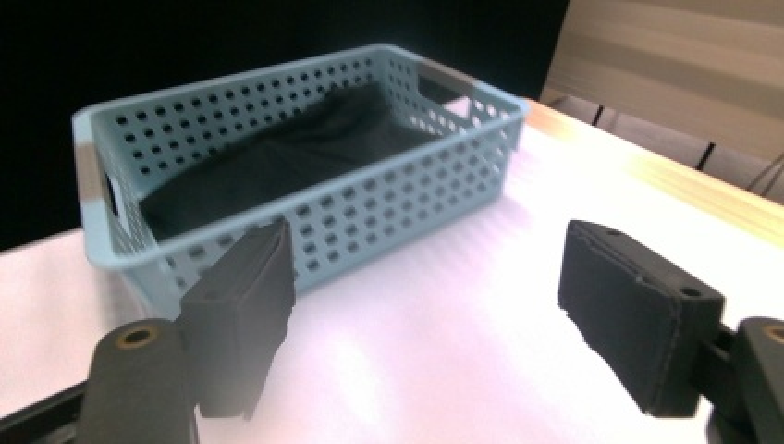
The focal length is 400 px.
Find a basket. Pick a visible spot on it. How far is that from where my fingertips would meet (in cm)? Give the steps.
Where the fingertips would meet: pixel (423, 252), depth ≈ 11.2 cm
Basket: pixel (145, 134), depth ≈ 33.6 cm
Forward = object depth − fingertip depth = 33.6 − 11.2 = 22.4 cm
Right of the fingertips ≈ -21.6 cm
Down from the fingertips ≈ -8.3 cm
Straight-line distance = √(forward² + right² + down²) = √(22.4² + (-21.6)² + (-8.3)²) = 32.2 cm
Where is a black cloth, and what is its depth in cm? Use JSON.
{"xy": [344, 134], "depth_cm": 40.1}
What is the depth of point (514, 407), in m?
0.21
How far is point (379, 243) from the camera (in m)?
0.28
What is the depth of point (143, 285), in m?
0.19
